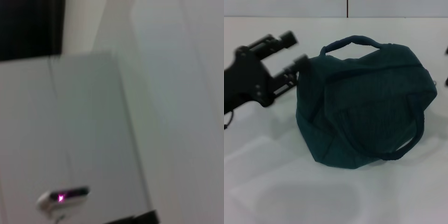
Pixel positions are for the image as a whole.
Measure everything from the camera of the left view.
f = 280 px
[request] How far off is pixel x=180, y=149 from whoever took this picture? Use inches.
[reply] 41.0 in from the camera.
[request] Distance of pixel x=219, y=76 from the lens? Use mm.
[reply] 723 mm.
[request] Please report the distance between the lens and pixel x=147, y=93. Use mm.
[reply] Maybe 1236 mm.
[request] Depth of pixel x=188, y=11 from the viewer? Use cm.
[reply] Roughly 79.0 cm.
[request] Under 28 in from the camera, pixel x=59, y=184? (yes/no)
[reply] No.
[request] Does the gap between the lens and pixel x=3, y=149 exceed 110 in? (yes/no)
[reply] No.
